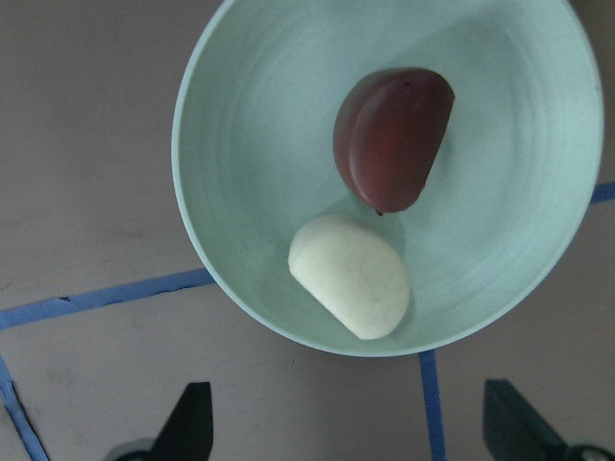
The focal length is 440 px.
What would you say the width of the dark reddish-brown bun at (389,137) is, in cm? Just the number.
4.6
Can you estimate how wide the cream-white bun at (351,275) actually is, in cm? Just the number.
4.2
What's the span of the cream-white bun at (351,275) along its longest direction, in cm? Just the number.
6.4
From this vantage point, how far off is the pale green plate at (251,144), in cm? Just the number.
21.3
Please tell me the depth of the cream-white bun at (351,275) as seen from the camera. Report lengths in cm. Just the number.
20.1
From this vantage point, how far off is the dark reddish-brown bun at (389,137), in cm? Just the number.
18.2
